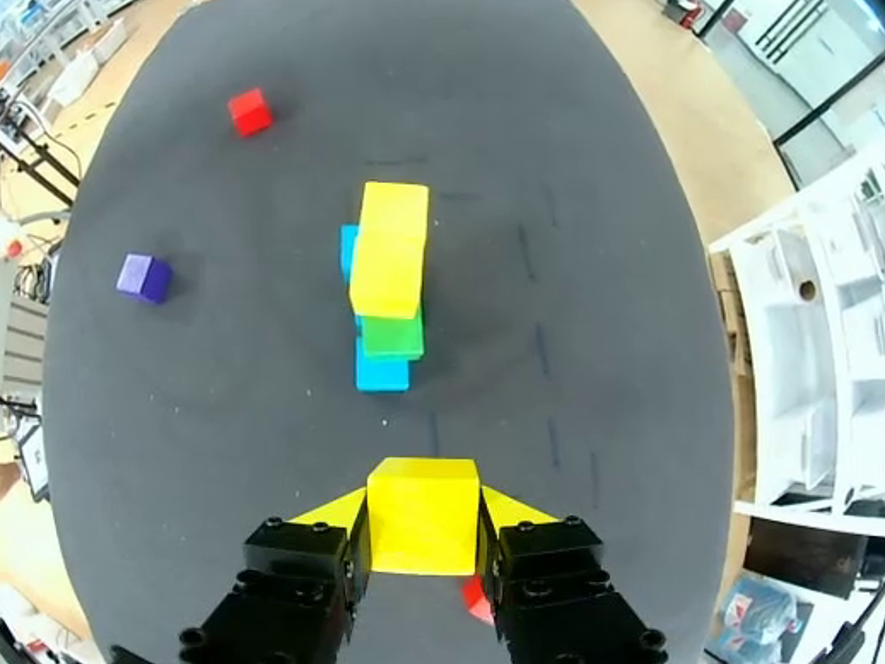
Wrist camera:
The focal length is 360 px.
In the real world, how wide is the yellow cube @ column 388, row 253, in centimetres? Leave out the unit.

2.9

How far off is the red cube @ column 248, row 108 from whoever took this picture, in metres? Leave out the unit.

0.221

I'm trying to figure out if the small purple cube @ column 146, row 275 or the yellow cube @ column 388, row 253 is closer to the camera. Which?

yellow cube

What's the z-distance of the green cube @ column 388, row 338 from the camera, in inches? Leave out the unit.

6.9

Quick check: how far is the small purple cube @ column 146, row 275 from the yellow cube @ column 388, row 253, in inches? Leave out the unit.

7.5

